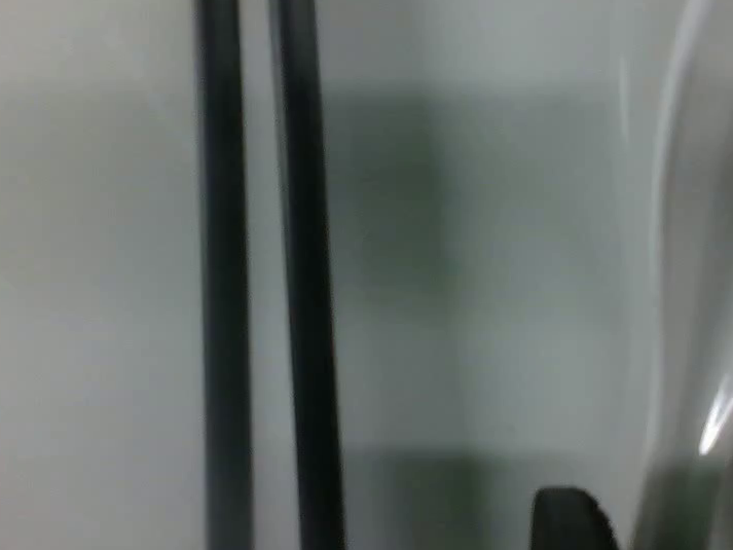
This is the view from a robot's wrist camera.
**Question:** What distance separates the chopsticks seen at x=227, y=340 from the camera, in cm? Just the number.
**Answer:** 13.2

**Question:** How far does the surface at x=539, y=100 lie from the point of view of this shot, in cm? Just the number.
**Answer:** 11.7

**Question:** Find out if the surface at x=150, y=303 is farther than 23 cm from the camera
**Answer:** no

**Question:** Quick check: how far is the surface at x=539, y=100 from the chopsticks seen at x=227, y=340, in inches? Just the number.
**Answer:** 2.1

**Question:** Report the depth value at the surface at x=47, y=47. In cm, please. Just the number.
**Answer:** 12.2

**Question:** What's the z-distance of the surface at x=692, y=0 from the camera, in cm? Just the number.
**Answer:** 11.2

